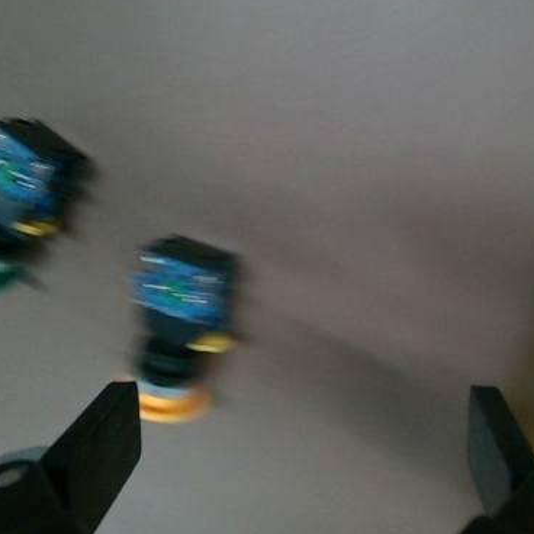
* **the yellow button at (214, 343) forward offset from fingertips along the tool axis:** 77mm
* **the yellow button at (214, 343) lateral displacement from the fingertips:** 45mm to the left
